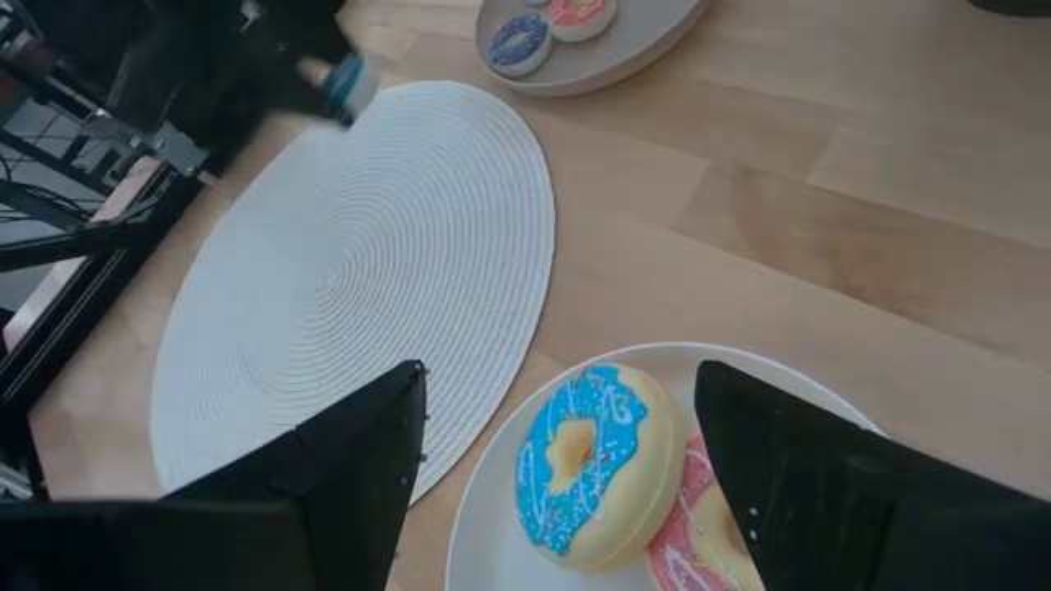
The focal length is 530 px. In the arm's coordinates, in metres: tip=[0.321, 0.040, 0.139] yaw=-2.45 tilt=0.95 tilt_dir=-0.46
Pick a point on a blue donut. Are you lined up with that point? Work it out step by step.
Blue donut: pixel (583, 460)
Spot straight below the gripper: (707, 471)
Gap right in the image ≈ -0.047 m
Gap up in the image ≈ 0.006 m
Image right, in the arm's axes = (cos(yaw), sin(yaw)) = (cos(-2.45), sin(-2.45)) = (-0.770, -0.638)
Image up, in the arm's axes = (-sin(yaw), cos(yaw)) = (0.638, -0.770)
Move = gap right × image right + gap up × image up = -0.047 × (-0.770, -0.638) + 0.006 × (0.638, -0.770) = (0.040, 0.025) m
New position = tip + move = (0.321, 0.040) + (0.040, 0.025) = (0.361, 0.065) m
Distance to move = √(0.040² + 0.025²) = 0.047 m
Lined up (within 0.02 m)? 0.047 ≥ 0.02, so no
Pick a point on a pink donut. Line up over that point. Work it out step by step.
Pink donut: pixel (698, 534)
Spot straight below the gripper: (707, 471)
Gap right in the image ≈ -0.007 m
Gap up in the image ≈ -0.023 m
Image right, in the arm's axes = (cos(yaw), sin(yaw)) = (cos(-2.45), sin(-2.45)) = (-0.770, -0.638)
Image up, in the arm's axes = (-sin(yaw), cos(yaw)) = (0.638, -0.770)
Move = gap right × image right + gap up × image up = -0.007 × (-0.770, -0.638) + (-0.023) × (0.638, -0.770) = (-0.009, 0.022) m
New position = tip + move = (0.321, 0.040) + (-0.009, 0.022) = (0.312, 0.062) m
Distance to move = √((-0.009)² + 0.022²) = 0.024 m
Lined up already (within 0.02 m)? 0.024 ≥ 0.02, so no
